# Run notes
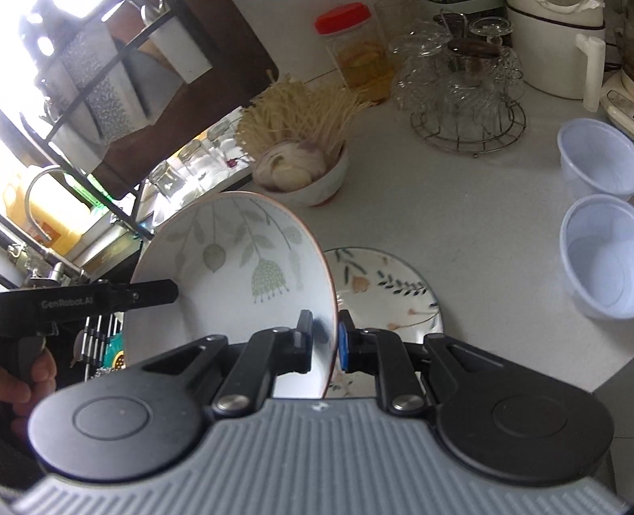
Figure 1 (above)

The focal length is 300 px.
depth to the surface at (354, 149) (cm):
41
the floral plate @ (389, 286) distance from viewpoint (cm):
27
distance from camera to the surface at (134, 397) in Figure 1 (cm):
5
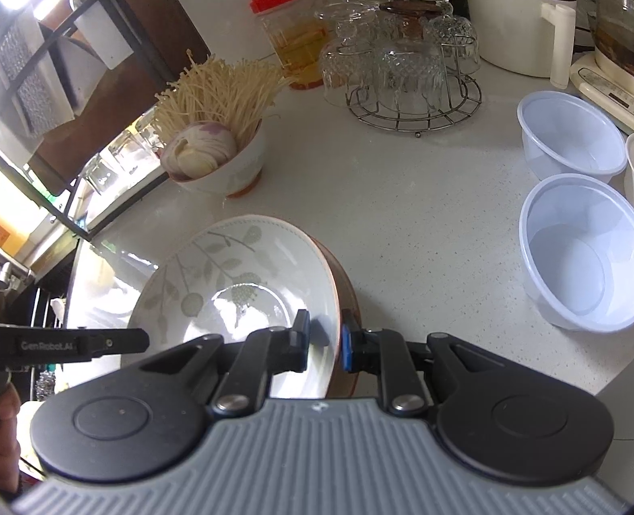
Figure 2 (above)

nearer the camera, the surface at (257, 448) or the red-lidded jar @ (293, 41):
surface at (257, 448)
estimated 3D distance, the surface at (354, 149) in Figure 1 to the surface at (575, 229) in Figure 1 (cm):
31
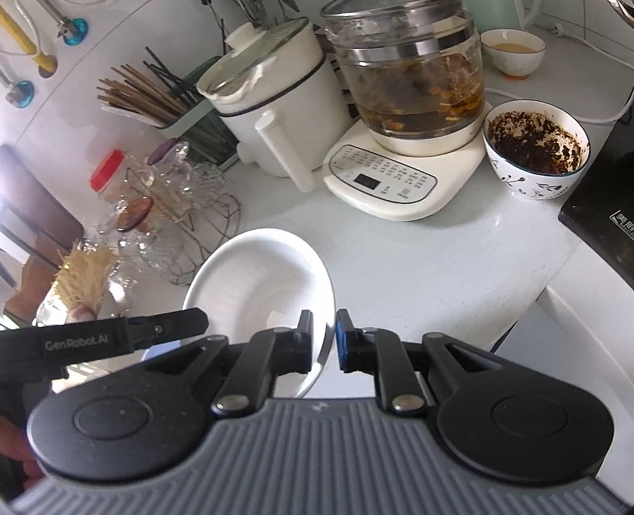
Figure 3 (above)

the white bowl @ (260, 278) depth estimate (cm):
19
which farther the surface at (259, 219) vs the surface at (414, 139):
surface at (259, 219)
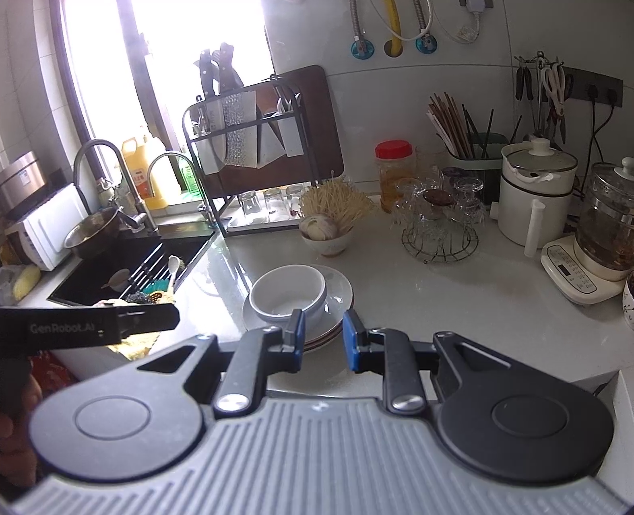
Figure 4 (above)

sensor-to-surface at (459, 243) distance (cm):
58
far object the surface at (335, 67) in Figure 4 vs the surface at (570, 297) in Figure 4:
surface at (335, 67) in Figure 4
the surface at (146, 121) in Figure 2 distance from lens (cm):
37
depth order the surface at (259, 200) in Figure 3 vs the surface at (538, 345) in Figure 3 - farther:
surface at (259, 200) in Figure 3
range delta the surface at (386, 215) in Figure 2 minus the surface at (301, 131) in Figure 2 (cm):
-10
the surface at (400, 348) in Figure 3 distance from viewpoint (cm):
8
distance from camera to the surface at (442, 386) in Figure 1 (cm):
7
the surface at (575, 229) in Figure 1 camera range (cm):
20
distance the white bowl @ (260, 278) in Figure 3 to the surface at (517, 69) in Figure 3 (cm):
49
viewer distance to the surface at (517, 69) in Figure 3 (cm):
32
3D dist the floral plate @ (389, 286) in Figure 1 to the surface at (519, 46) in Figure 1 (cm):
43
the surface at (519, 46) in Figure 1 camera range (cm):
29
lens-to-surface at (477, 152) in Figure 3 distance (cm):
27
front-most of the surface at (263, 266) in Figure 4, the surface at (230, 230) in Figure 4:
surface at (263, 266) in Figure 4
